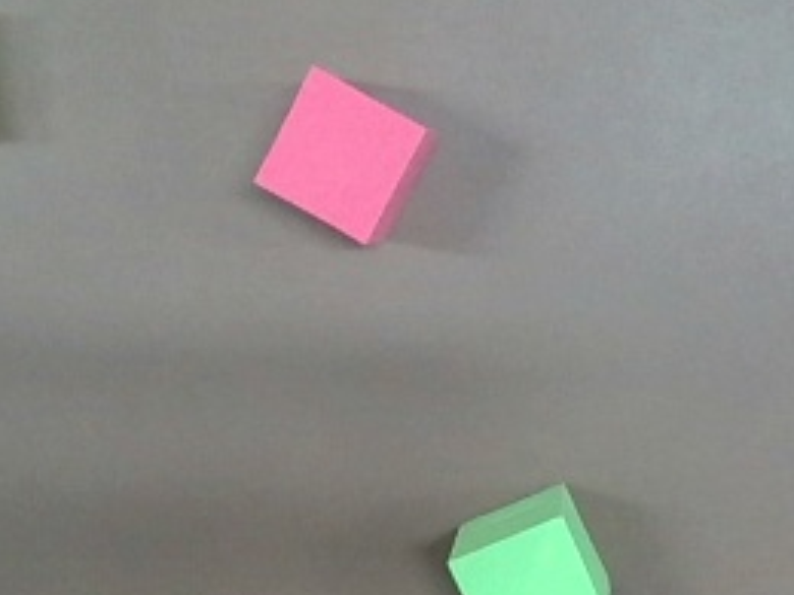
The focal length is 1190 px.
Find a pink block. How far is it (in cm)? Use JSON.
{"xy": [346, 160], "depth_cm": 53.9}
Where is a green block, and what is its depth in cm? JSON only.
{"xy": [529, 572], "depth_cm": 54.9}
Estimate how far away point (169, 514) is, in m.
0.629
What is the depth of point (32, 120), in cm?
60.2
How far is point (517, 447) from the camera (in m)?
0.612
